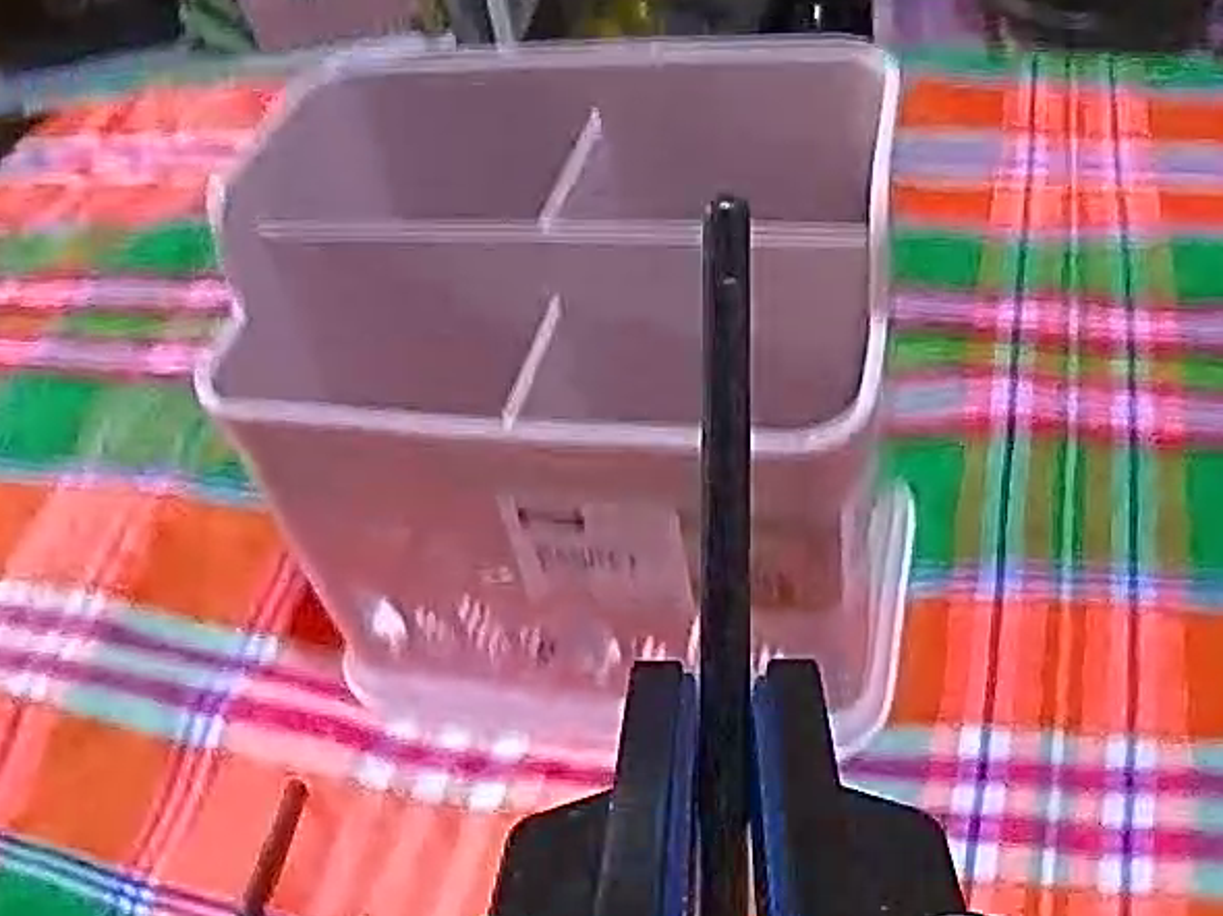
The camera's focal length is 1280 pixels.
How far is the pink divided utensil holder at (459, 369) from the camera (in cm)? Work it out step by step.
Actual size ≈ 17.2 cm
Edge pixels: (544, 48), (560, 738)
Size in the image = √((560 − 544)² + (738 − 48)²) = 690 px
Depth = focal length × actual size / size in the image = 1280 × 17.2 / 690 = 31.9 cm
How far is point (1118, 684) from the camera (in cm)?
30.4
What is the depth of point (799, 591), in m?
0.267
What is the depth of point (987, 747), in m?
0.298
